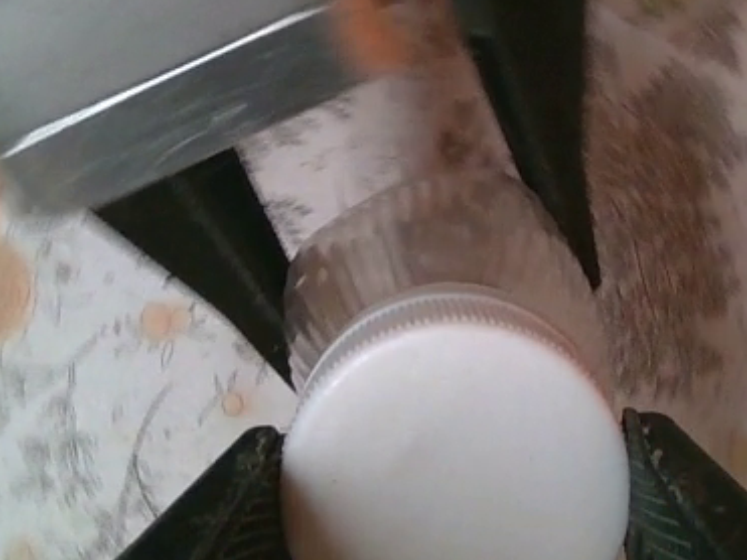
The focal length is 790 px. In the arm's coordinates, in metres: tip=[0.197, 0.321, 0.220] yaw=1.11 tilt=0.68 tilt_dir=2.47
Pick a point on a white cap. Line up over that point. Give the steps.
White cap: pixel (454, 492)
Where the gripper would land: (452, 459)
Offset right in the picture ~ -0.002 m
Offset up in the picture ~ -0.002 m
Picture right, in the arm's axes = (cos(yaw), sin(yaw)) = (cos(1.11), sin(1.11)) = (0.445, 0.896)
Picture up, in the arm's axes = (-sin(yaw), cos(yaw)) = (-0.896, 0.445)
Move = offset right * picture right + offset up * picture up = -0.002 * (0.445, 0.896) + (-0.002) * (-0.896, 0.445) = (0.001, -0.003) m
New position = tip + move = (0.197, 0.321) + (0.001, -0.003) = (0.198, 0.318) m
Length of the move = sqrt(0.001**2 + (-0.003)**2) = 0.003 m
Lined up already (within 0.02 m)? 0.003 < 0.02, so yes
